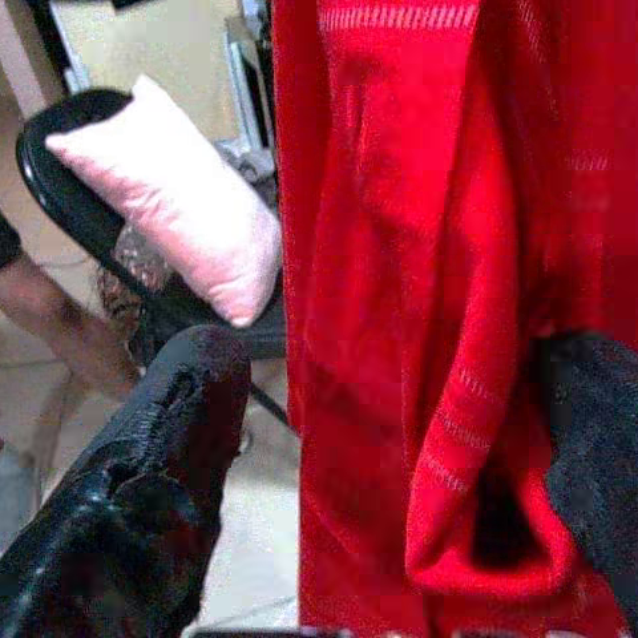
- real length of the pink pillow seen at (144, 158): 34.5 centimeters.
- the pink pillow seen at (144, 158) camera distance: 76.8 centimeters.
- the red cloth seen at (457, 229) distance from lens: 8.0 centimeters.
